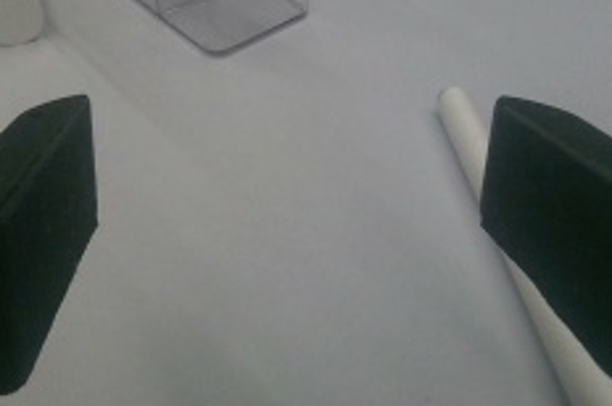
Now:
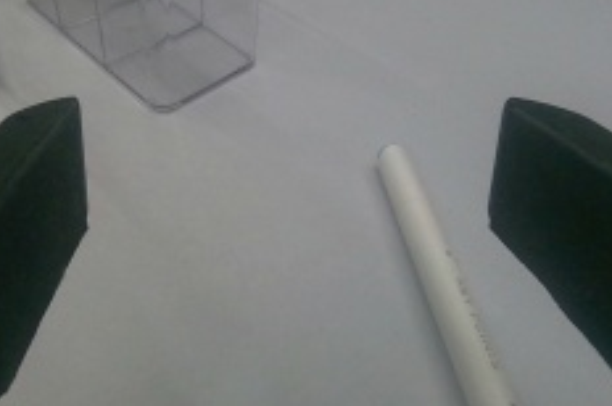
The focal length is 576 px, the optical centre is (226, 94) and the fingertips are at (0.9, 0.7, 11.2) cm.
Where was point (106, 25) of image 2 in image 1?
out of view
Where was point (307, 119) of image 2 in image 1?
[361, 67]
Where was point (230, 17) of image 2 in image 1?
out of view
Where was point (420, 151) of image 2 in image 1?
[480, 97]
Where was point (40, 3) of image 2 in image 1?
out of view
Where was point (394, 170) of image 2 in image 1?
[456, 110]
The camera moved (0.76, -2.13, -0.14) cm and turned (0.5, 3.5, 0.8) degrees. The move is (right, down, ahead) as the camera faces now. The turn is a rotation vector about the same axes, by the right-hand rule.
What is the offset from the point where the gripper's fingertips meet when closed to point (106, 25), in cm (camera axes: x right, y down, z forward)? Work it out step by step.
In image 1: out of view, so can't triangulate
Depth by eye ≈ 24.4 cm
Right of the camera = (x - centre x) * depth / focal length = (106 - 226) * 24.4 / 576 = -5.1 cm
Down from the camera = (y - centre y) * depth / focal length = (25 - 94) * 24.4 / 576 = -2.9 cm
From the fingertips = (right, down, depth) - fingertips = (-5.1, -2.9, 24.4) - (0.9, 0.7, 11.2) = (-6.0, -3.6, 13.2) cm
If I closed now, would that point be between the fingertips? no
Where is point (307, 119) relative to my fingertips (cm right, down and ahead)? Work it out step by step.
In image 1: (361, 67)
Lens distortion: small
Without the rotation = (361, 67) rotated by (-0.5, -3.5, -0.8) degrees = (324, 71)
Shift in y = 71 - 119 = -48 px
Pixels from centre = 71 - 94 = -23 px
Depth = (focal length * move down - pixels from centre * move ahead) / shift = (576 * (-2.13) - (-23) * (-0.14)) / (-48) = (-1226.88 - 3.22) / (-48) = -1230.1 / (-48) = 25.6 cm
Right of the camera = (x - centre x) * depth / focal length = (307 - 226) * 25.6 / 576 = 3.6 cm
Down from the camera = (y - centre y) * depth / focal length = (119 - 94) * 25.6 / 576 = 1.1 cm
From the fingertips = (right, down, depth) - fingertips = (3.6, 1.1, 25.6) - (0.9, 0.7, 11.2) = (2.7, 0.4, 14.4) cm
If I closed now, would that point be between the fingertips? no
